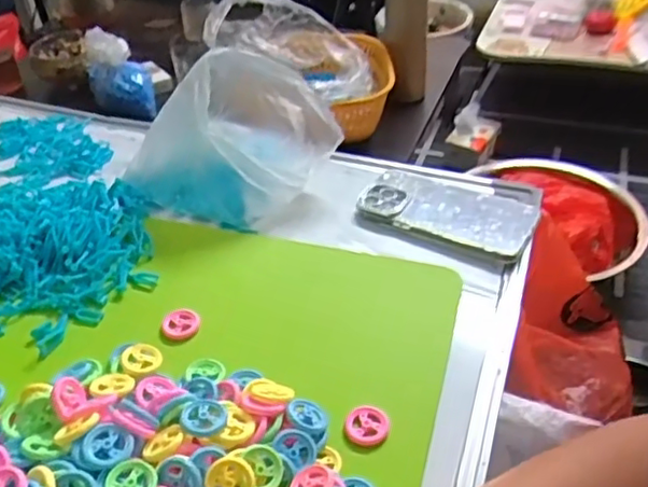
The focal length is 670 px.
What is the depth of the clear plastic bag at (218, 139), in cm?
65.8
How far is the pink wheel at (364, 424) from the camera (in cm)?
46.1
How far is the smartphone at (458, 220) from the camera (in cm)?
65.0
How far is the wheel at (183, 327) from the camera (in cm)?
53.9
